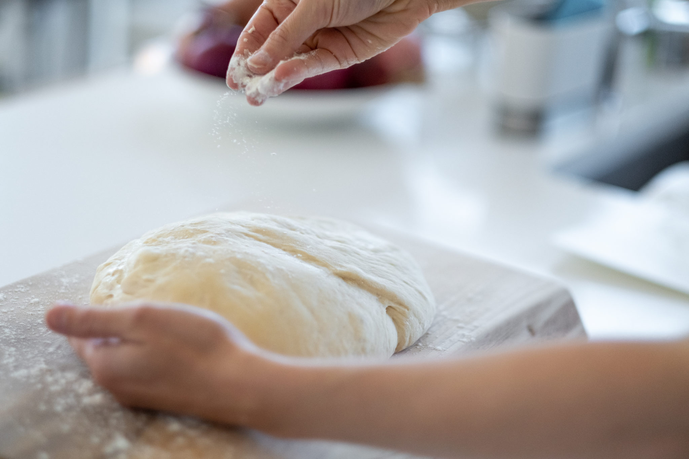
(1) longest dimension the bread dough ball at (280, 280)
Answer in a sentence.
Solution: The overall length of the bread dough ball at (280, 280) works out to 240 mm.
